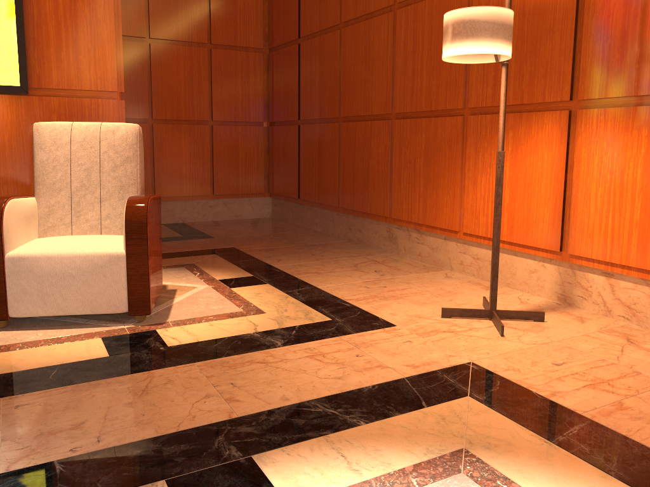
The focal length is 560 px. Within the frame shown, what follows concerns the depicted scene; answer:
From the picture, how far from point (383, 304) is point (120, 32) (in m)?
2.33

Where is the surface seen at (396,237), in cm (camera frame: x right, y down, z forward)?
(56, 13, 442)

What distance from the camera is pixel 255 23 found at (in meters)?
6.13

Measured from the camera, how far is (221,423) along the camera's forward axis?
5.72 ft

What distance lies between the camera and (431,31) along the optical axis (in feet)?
12.6

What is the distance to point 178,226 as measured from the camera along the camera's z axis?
5.82 metres

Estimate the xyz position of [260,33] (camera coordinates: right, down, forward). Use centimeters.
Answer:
(-71, -206, 617)

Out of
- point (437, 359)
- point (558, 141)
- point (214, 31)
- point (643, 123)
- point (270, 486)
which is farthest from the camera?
point (214, 31)

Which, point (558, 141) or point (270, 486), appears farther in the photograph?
point (558, 141)

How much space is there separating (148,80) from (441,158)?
334 centimetres

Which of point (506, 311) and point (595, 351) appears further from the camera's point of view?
point (506, 311)

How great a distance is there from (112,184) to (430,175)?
2096mm

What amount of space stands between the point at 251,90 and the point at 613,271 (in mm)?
4424

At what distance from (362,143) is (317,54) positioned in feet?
3.76

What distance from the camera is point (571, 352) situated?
2358 millimetres

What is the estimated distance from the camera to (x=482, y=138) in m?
3.47

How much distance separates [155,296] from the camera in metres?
2.85

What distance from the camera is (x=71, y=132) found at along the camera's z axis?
2959 millimetres

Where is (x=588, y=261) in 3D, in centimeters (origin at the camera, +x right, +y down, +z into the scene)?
(136, 21, 290)

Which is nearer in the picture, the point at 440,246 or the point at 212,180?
the point at 440,246

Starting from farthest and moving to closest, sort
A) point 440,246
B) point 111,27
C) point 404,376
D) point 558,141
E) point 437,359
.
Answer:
point 440,246, point 111,27, point 558,141, point 437,359, point 404,376

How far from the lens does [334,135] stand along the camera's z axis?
506 centimetres

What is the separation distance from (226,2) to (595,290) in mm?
4730
